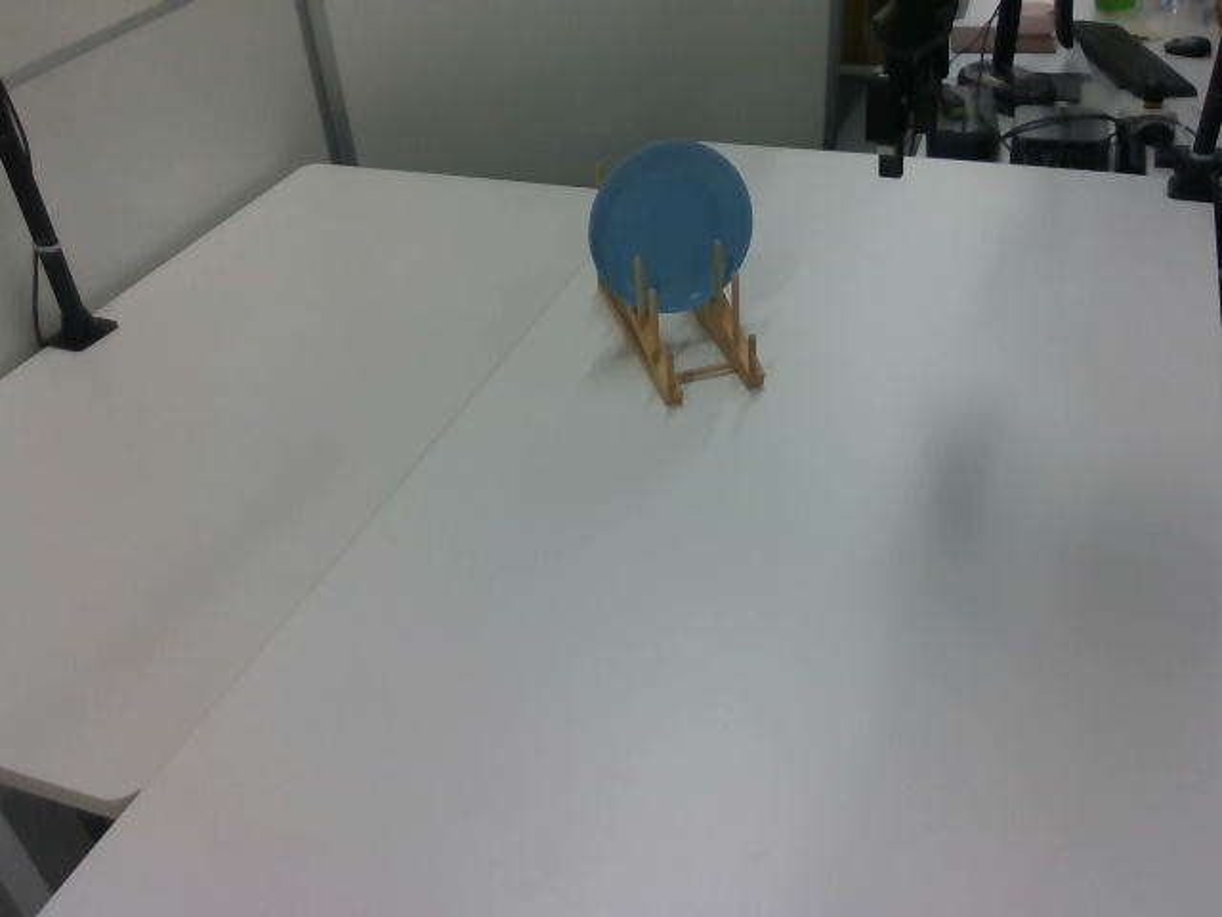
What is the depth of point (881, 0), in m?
0.99
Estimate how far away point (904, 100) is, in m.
1.05
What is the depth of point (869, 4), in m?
1.01
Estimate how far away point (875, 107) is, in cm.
102.0
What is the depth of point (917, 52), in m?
1.03
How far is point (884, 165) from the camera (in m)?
1.07
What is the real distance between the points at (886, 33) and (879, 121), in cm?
7.6
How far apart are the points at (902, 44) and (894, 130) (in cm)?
7.2
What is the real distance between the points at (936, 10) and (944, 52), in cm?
10.9
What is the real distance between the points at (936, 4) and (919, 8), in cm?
1.6
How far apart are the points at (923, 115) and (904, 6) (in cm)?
15.7
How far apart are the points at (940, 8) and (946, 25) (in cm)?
1.9
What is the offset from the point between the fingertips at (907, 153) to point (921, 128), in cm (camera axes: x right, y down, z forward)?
2.0, -3.1, 2.6
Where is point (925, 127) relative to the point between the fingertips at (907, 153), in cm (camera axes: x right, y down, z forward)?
2.2, -3.2, 2.2
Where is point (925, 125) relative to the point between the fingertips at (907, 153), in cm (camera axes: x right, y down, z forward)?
2.2, -3.3, 2.1
